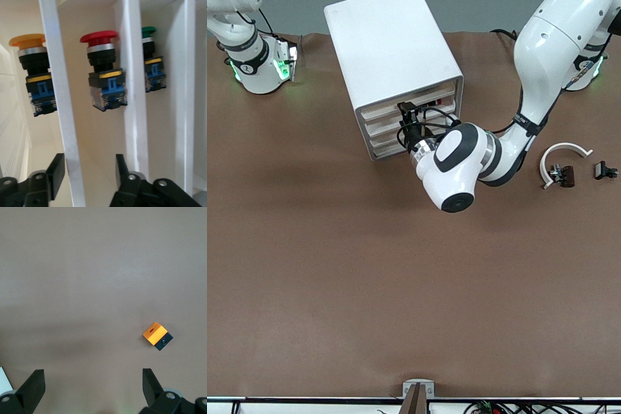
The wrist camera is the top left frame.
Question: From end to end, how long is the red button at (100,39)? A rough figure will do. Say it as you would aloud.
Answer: Thirty-eight millimetres.

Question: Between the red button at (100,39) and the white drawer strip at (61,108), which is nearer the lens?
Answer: The white drawer strip.

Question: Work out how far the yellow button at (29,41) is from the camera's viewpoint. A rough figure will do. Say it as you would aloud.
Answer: One hundred fifty-four millimetres.

